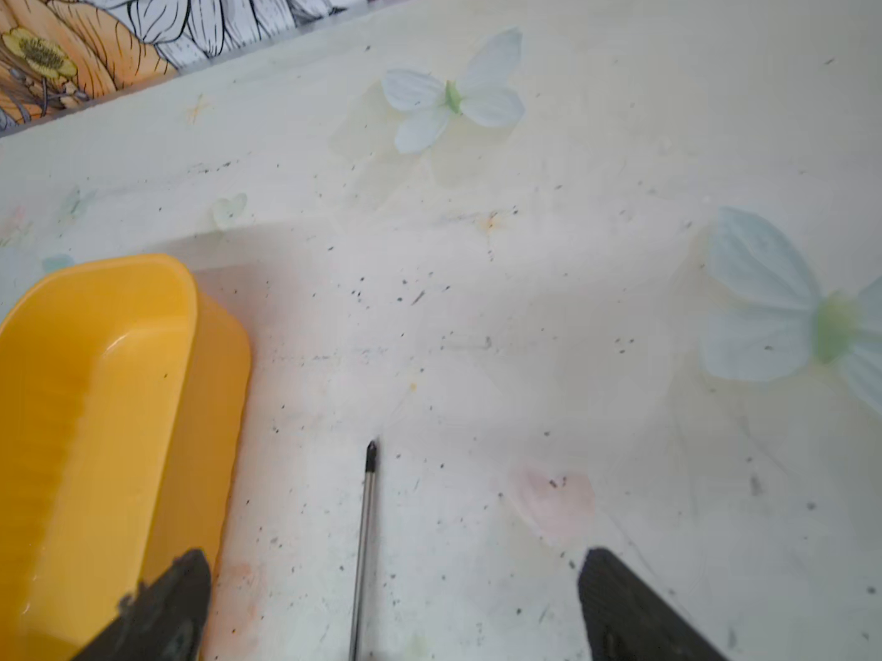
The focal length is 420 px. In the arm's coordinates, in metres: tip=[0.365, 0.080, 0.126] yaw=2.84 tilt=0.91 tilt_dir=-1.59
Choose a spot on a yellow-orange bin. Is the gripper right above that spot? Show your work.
Yellow-orange bin: pixel (83, 484)
Spot straight below the gripper: (479, 539)
Gap right in the picture ≈ -0.262 m
Gap up in the picture ≈ 0.030 m
Picture right, in the arm's axes = (cos(yaw), sin(yaw)) = (cos(2.84), sin(2.84)) = (-0.955, 0.297)
Picture up, in the arm's axes = (-sin(yaw), cos(yaw)) = (-0.297, -0.955)
Move = gap right × picture right + gap up × picture up = -0.262 × (-0.955, 0.297) + 0.030 × (-0.297, -0.955) = (0.241, -0.106) m
Goal = tip + move = (0.365, 0.080) + (0.241, -0.106) = (0.606, -0.026) m
Distance to move = √(0.241² + (-0.106)²) = 0.263 m
Lined up (within 0.02 m)? 0.263 ≥ 0.02, so no
